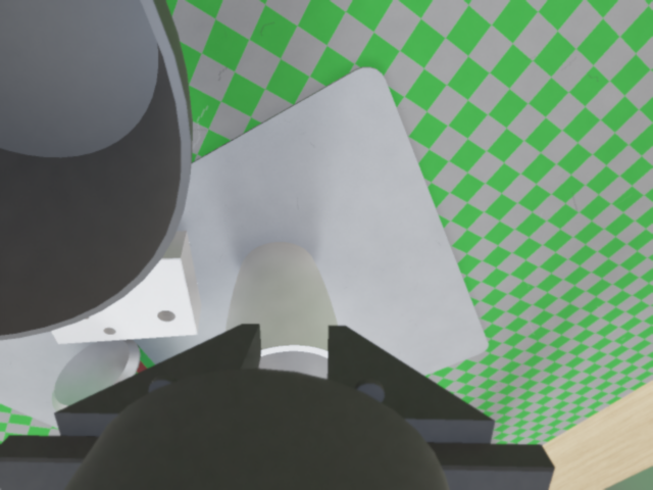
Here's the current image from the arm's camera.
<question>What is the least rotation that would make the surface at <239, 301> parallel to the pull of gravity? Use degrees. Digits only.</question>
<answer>5</answer>
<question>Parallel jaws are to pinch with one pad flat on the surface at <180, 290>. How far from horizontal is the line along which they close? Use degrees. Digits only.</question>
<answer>90</answer>
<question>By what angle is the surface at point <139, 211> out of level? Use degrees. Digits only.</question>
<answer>78</answer>
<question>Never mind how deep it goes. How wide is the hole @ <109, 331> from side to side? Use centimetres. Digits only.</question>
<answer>0.7</answer>
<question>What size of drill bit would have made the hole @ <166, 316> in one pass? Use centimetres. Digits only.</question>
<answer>1.0</answer>
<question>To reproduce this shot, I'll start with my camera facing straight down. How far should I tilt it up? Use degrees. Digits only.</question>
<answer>39</answer>
